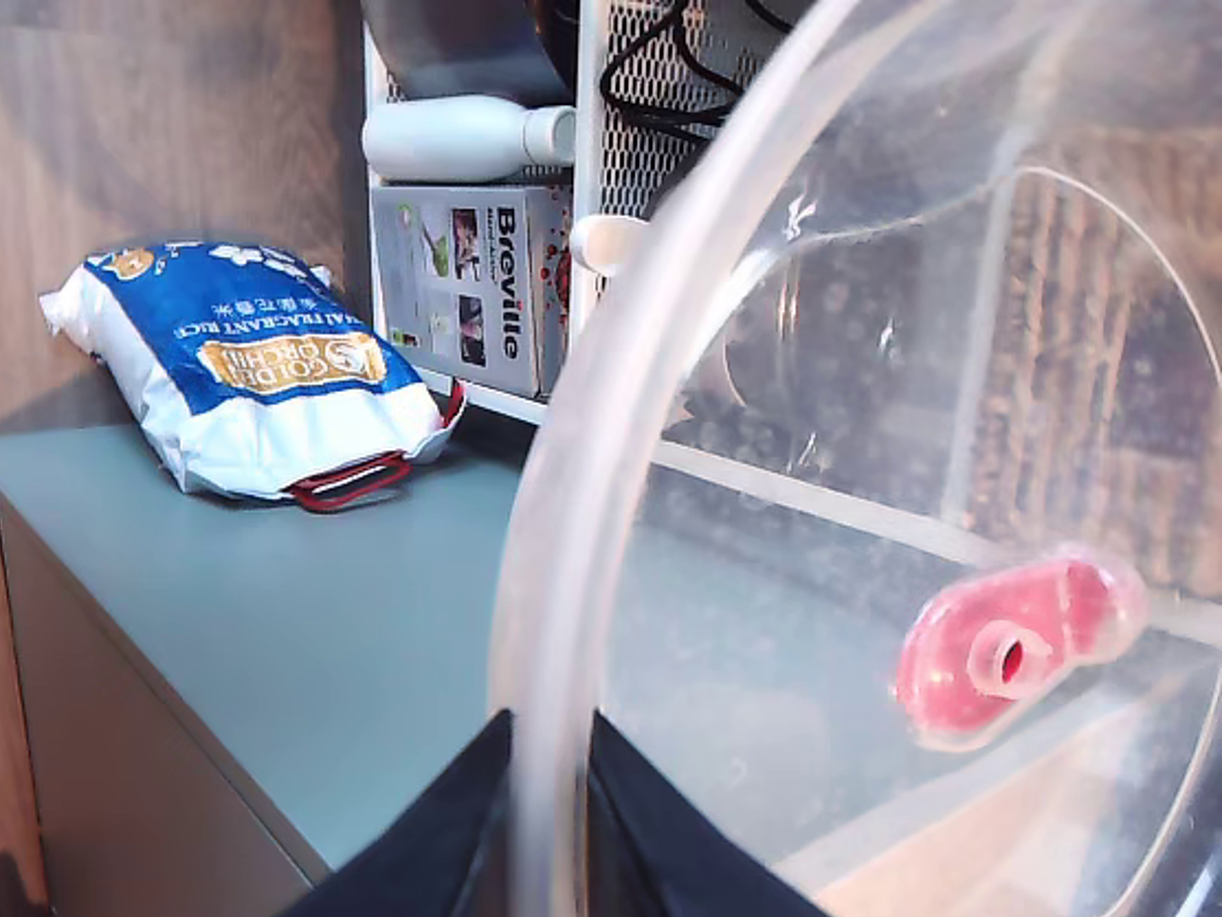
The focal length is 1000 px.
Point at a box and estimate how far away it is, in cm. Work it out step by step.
Position in the image: (471, 258)
Endpoints: (471, 188), (471, 379)
Size in pixels = 379 - 188 = 191 px
Physical size: about 16.9 cm
Distance = focal length * physical size / size in pixels = 1000 * 16.9 / 191 = 88.5 cm
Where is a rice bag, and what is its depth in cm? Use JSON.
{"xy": [262, 394], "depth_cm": 87.1}
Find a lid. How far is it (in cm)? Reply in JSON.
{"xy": [867, 544], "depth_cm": 18.7}
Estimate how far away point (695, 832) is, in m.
0.10
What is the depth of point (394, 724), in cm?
49.8
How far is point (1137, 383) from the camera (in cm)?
20.2
